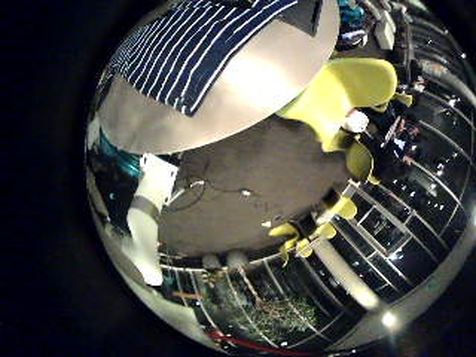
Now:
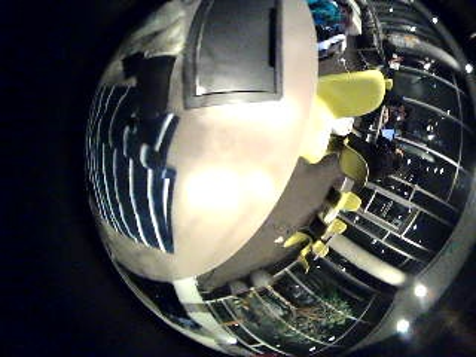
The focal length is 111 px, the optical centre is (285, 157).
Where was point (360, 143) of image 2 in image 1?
[370, 142]
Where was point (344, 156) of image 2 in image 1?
[351, 152]
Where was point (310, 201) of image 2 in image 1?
[307, 194]
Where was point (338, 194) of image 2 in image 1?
[337, 196]
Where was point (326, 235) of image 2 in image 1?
[314, 235]
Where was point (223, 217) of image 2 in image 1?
[255, 78]
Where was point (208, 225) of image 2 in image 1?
[242, 77]
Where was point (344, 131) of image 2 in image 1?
[357, 128]
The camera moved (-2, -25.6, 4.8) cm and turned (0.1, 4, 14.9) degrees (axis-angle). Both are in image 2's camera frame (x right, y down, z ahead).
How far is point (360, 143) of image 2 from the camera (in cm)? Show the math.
Match in image 1: (370, 142)
Lens distortion: too large to triangulate
Estimated depth ≈ 115.9 cm
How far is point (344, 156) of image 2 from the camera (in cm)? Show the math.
Match in image 1: (351, 152)
Lens distortion: too large to triangulate
Estimated depth ≈ 120.2 cm
